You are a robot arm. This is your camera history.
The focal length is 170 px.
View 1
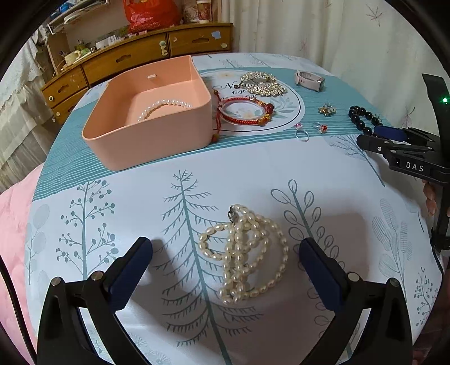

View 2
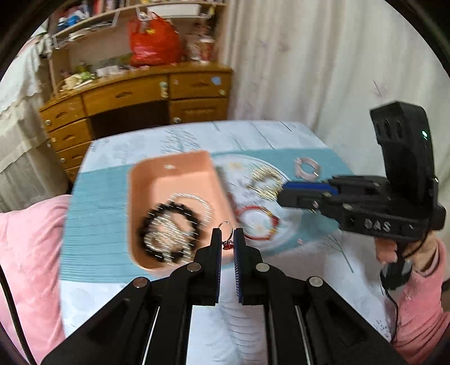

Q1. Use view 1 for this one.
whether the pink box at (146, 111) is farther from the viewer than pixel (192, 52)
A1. no

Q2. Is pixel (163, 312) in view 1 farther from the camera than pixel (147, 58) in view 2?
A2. no

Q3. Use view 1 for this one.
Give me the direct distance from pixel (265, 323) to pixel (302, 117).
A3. 22.1 cm

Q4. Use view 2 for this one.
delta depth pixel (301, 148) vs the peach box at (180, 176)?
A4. 11.8 cm

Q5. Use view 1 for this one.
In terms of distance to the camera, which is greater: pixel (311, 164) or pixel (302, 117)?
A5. pixel (302, 117)

